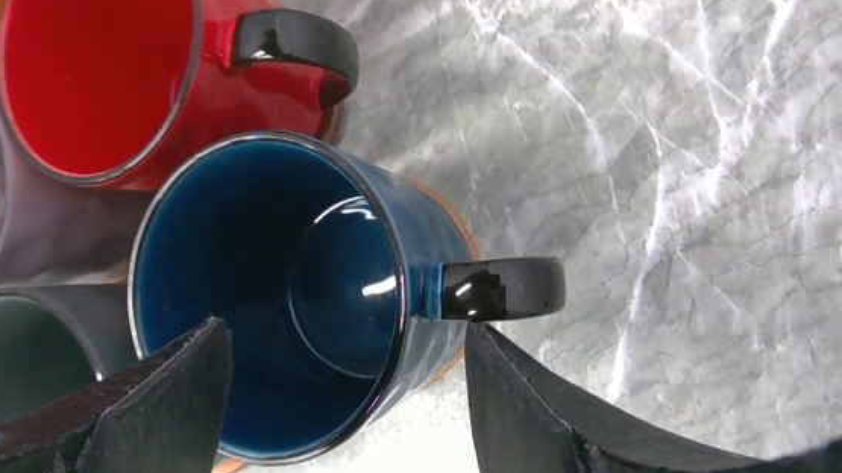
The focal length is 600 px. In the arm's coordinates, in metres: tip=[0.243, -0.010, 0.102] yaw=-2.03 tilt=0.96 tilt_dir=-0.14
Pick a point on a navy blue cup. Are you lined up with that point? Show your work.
Navy blue cup: pixel (342, 276)
Where the gripper would land if lowered straight down: (454, 311)
Offset right in the image ≈ -0.039 m
Offset up in the image ≈ 0.013 m
Image right, in the arm's axes = (cos(yaw), sin(yaw)) = (cos(-2.03), sin(-2.03)) = (-0.443, -0.896)
Image up, in the arm's axes = (-sin(yaw), cos(yaw)) = (0.896, -0.443)
Move = offset right × image right + offset up × image up = -0.039 × (-0.443, -0.896) + 0.013 × (0.896, -0.443) = (0.029, 0.029) m
Goal = tip + move = (0.243, -0.010) + (0.029, 0.029) = (0.272, 0.019) m
Distance to move = √(0.029² + 0.029²) = 0.041 m
Lined up (within 0.02 m)? 0.041 ≥ 0.02, so no
